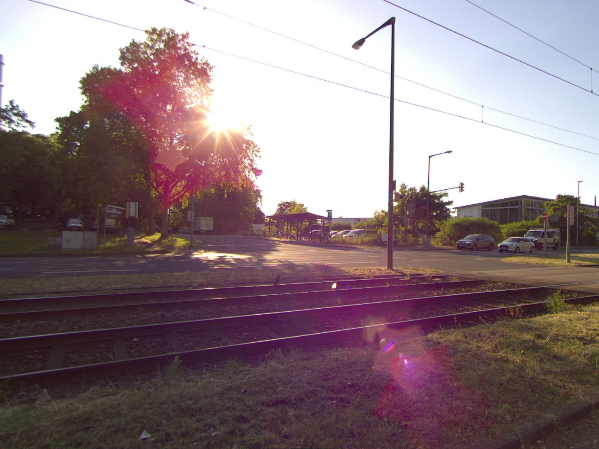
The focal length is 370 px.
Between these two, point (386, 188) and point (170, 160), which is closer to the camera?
point (386, 188)

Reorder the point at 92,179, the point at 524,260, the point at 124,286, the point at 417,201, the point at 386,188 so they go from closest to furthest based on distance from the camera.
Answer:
the point at 124,286
the point at 386,188
the point at 524,260
the point at 92,179
the point at 417,201

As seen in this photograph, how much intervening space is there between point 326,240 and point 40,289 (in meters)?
35.2

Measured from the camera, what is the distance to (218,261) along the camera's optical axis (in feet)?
57.4

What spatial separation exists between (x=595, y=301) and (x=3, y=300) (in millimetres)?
12156

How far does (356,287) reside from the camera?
31.9 ft

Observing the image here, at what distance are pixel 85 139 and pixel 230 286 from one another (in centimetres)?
2334

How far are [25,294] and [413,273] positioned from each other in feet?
36.1

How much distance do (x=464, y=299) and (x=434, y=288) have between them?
1412mm

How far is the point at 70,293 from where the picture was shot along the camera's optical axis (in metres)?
8.27

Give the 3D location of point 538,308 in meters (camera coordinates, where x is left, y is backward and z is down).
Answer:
(-5.04, -7.71, 1.71)

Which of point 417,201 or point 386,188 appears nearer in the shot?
point 386,188

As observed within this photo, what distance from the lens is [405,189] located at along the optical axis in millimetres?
44485

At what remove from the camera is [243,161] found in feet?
145

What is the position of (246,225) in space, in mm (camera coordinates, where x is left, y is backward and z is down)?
(11137, -77481, 288)

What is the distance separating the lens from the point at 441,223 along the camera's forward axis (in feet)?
178

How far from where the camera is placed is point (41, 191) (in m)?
55.5

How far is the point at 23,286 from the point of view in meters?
8.30

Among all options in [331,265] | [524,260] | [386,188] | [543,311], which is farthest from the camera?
[524,260]

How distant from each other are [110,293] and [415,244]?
36474 mm

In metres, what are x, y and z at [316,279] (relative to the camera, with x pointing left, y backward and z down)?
(-0.54, -11.64, 1.67)

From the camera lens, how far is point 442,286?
10.7 metres

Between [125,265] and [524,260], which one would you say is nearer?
[125,265]
